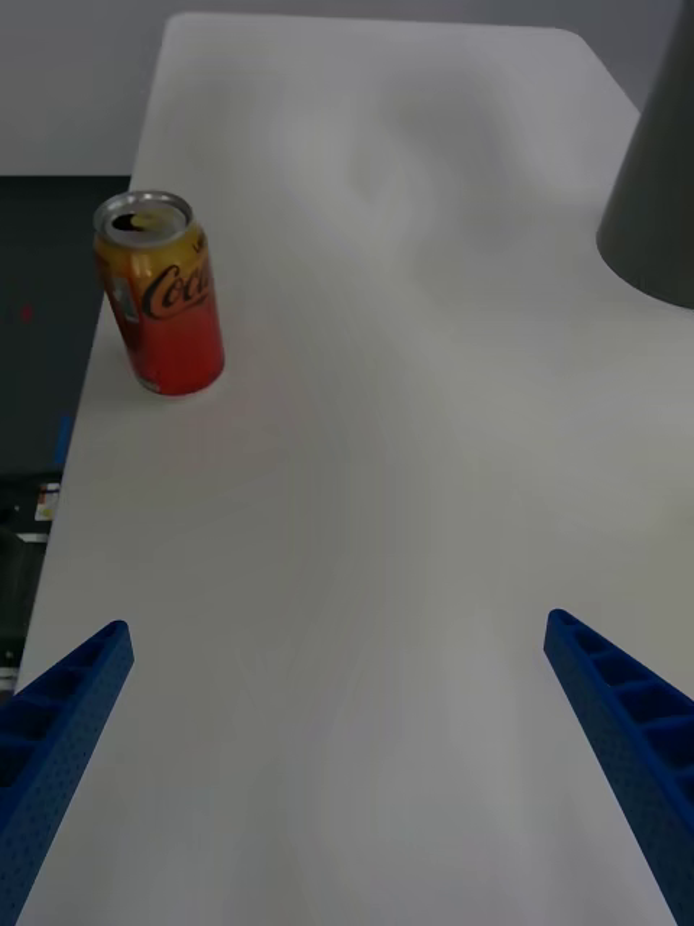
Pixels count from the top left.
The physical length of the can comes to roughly 4.9 inches.
